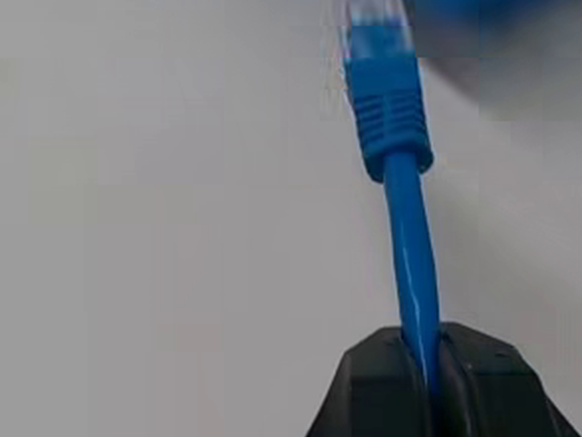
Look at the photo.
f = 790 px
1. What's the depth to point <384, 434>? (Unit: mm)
approximately 68 mm
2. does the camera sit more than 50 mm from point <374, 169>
yes
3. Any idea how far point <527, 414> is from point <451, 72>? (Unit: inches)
approximately 5.8 in
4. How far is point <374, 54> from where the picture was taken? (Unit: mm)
approximately 123 mm
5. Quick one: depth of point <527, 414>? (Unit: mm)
approximately 69 mm
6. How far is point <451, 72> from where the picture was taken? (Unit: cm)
approximately 20.5 cm
